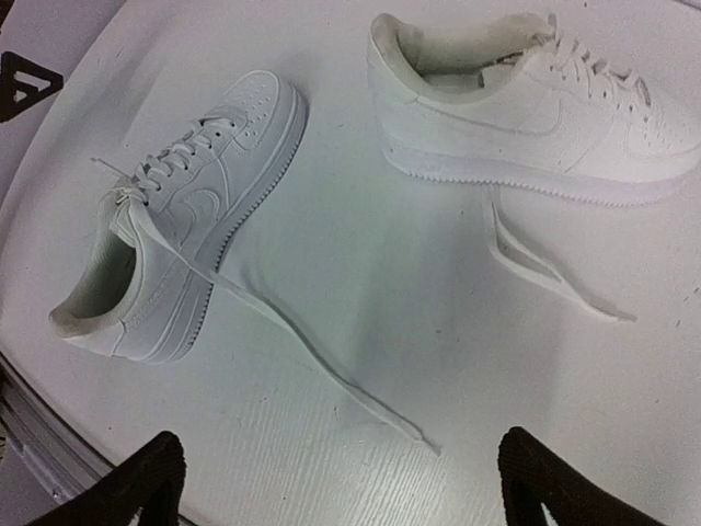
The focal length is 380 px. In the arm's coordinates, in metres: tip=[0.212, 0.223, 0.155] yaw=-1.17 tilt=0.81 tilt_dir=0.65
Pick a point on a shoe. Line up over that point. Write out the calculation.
Shoe: at (505, 101)
Spot straight below the gripper: (406, 410)
Offset right in the image ≈ 0.077 m
Offset up in the image ≈ 0.167 m
Image right, in the arm's axes = (cos(yaw), sin(yaw)) = (cos(-1.17), sin(-1.17)) = (0.390, -0.921)
Image up, in the arm's axes = (-sin(yaw), cos(yaw)) = (0.921, 0.390)
Move = offset right * image right + offset up * image up = 0.077 * (0.390, -0.921) + 0.167 * (0.921, 0.390) = (0.184, -0.006) m
New position = tip + move = (0.212, 0.223) + (0.184, -0.006) = (0.396, 0.217) m
Distance to move = sqrt(0.184^2 + (-0.006)^2) = 0.184 m
Lined up to begin with (within 0.02 m)? 0.184 >= 0.02, so no
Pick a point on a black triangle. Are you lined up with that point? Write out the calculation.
Black triangle: at (33, 98)
Spot straight below the gripper: (406, 410)
Offset right in the image ≈ -0.319 m
Offset up in the image ≈ 0.258 m
Image right, in the arm's axes = (cos(yaw), sin(yaw)) = (cos(-1.17), sin(-1.17)) = (0.390, -0.921)
Image up, in the arm's axes = (-sin(yaw), cos(yaw)) = (0.921, 0.390)
Move = offset right * image right + offset up * image up = -0.319 * (0.390, -0.921) + 0.258 * (0.921, 0.390) = (0.113, 0.394) m
New position = tip + move = (0.212, 0.223) + (0.113, 0.394) = (0.325, 0.617) m
Distance to move = sqrt(0.113^2 + 0.394^2) = 0.410 m
Lined up (within 0.02 m)? 0.410 >= 0.02, so no
